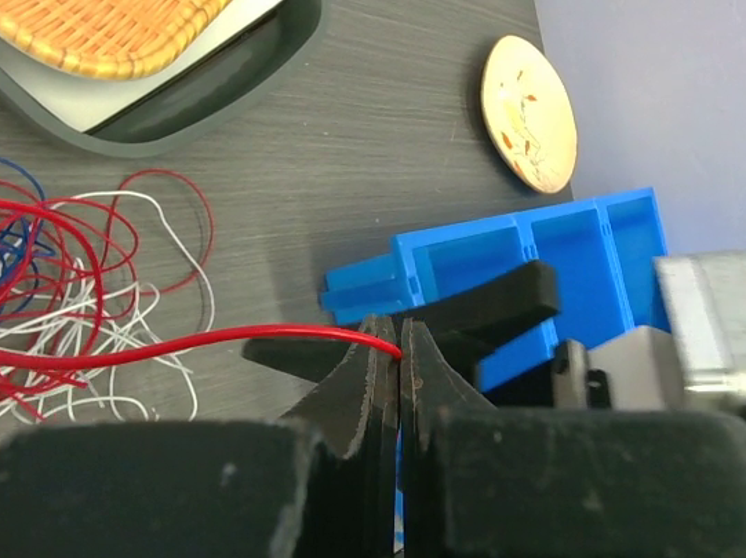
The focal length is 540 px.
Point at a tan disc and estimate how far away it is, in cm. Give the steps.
Location: (524, 99)
Edges: (503, 39), (554, 192)
Span in pixels = √((554 − 503)² + (192 − 39)²) = 161 px
Physical span ≈ 19.7 cm
Distance = focal length × physical span / span in pixels = 540 × 19.7 / 161 = 66.1 cm
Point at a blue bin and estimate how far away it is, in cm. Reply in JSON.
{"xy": [601, 241], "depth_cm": 57.1}
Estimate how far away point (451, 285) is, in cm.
52.7
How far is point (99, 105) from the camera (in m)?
0.32
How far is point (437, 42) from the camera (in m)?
0.61
